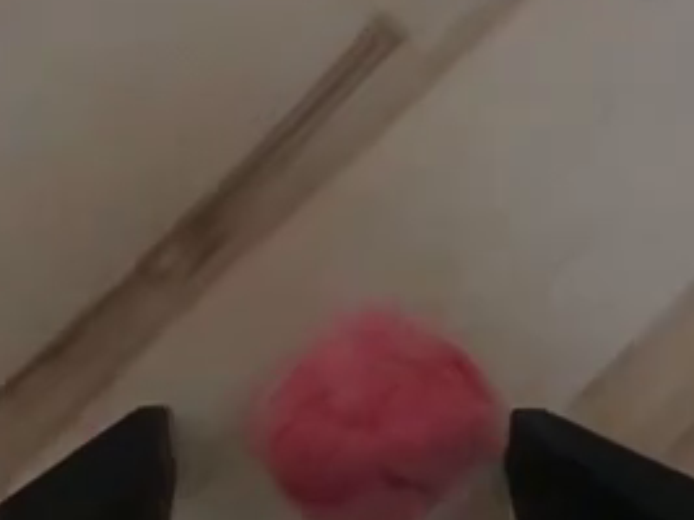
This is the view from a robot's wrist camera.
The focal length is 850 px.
Along the camera's viewing axis, the small red ball at 372,419 is 11 cm out.
The width of the small red ball at 372,419 is 3 cm.
